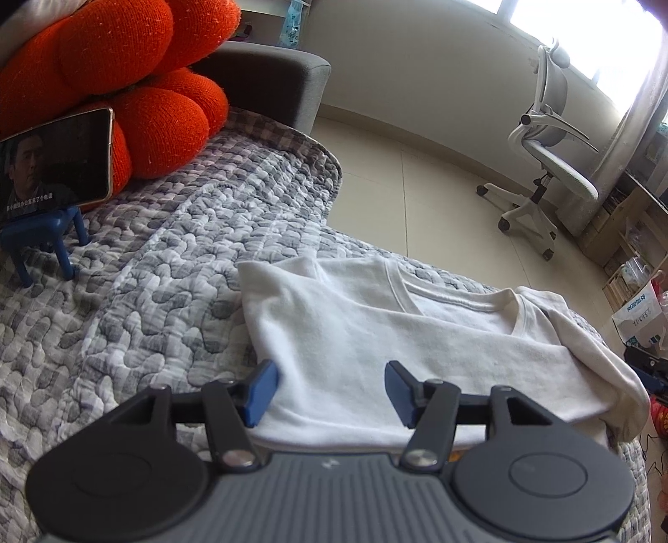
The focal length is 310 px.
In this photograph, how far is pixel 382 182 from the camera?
134.6 cm

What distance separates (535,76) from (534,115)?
0.69 metres

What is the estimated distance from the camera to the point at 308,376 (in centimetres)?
17.5

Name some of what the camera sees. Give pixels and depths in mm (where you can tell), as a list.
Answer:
- phone [54,163]
- white V-neck cotton shirt [376,334]: 213 mm
- tiled floor [409,176]: 1483 mm
- small blue stand [46,242]
- grey sofa [272,84]: 405 mm
- orange flower-shaped knitted cushion [125,84]: 221 mm

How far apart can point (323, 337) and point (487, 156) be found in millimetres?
2126

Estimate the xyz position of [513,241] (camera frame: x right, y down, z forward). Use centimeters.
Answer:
(92.2, -26.8, 135.7)

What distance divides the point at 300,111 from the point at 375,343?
41.0cm

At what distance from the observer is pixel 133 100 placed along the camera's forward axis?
24.8 centimetres

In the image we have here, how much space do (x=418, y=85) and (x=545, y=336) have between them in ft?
6.09

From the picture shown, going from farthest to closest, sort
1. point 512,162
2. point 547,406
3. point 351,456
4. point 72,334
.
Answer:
point 512,162
point 547,406
point 72,334
point 351,456

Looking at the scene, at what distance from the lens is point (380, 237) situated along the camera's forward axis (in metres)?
1.06

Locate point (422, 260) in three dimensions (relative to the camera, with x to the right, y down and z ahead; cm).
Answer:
(31.5, -11.5, 102.2)

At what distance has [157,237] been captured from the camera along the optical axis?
0.781 feet

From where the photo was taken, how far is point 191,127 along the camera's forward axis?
287mm

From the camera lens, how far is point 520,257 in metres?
1.27

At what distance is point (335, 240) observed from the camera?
316 millimetres

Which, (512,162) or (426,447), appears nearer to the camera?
(426,447)

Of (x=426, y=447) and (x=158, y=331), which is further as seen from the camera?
(x=158, y=331)
